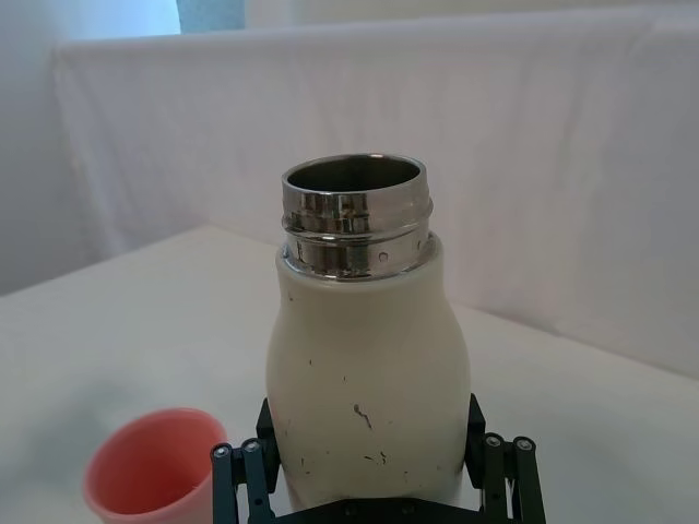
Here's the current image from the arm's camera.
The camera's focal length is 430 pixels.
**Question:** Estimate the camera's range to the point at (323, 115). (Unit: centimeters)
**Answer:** Close to 51.0cm.

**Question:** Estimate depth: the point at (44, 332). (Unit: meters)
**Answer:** Around 0.471m.

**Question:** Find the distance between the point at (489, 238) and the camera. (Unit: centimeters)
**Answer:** 45.1cm or so.

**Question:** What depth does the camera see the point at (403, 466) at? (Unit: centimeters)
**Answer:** Maybe 12.8cm.

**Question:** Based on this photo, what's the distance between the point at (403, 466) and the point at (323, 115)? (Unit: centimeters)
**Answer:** The distance is about 45.4cm.

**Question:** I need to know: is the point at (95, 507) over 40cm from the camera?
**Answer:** No

